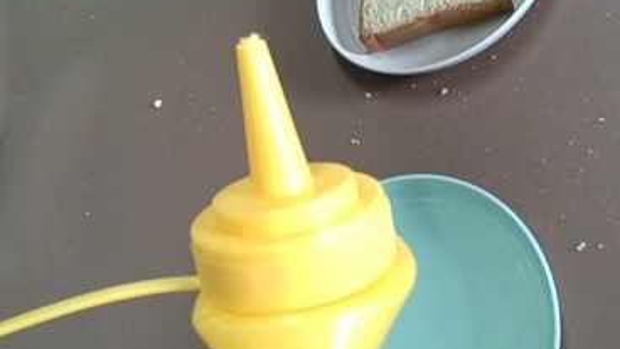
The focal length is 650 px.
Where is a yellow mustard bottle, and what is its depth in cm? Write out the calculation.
Position in the image: (304, 263)
Endpoints: (202, 285), (387, 332)
Size in pixels = √((387 - 202)² + (332 - 285)²) = 191 px
Real size ≈ 3.6 cm
Depth = focal length × real size / size in pixels = 650 × 3.6 / 191 = 12.3 cm
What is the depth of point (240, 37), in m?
0.60
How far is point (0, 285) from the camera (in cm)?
64.1
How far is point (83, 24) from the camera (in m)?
0.73
